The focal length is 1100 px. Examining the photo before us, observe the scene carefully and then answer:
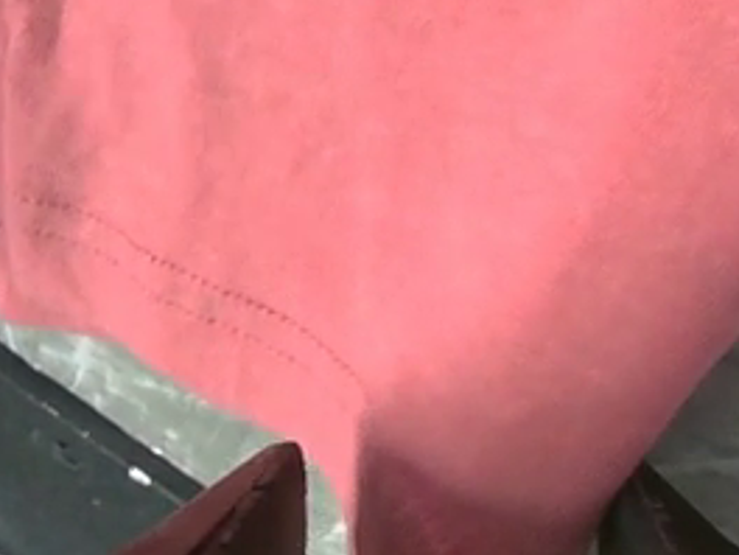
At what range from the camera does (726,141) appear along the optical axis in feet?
0.344

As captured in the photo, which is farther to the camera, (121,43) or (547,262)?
(121,43)

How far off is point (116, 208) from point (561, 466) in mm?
84

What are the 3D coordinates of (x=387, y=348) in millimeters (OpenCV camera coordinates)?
(3, 10, 145)

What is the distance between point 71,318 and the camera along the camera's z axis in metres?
0.196

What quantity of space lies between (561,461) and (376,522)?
32 mm

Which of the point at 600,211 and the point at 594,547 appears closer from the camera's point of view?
the point at 600,211

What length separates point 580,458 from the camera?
128mm

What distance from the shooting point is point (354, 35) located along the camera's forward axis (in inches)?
5.33

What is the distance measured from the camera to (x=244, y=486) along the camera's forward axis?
128mm

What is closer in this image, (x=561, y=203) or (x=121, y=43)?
(x=561, y=203)

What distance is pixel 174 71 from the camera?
0.156m

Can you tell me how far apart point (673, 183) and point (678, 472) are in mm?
47

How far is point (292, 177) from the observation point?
0.152 meters

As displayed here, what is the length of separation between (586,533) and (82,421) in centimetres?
12.7

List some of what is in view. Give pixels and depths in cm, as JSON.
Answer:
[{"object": "shirt", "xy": [412, 7], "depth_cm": 12.8}]

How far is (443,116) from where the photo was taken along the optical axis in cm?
12.9

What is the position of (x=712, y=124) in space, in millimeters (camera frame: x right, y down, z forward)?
(33, -15, 105)
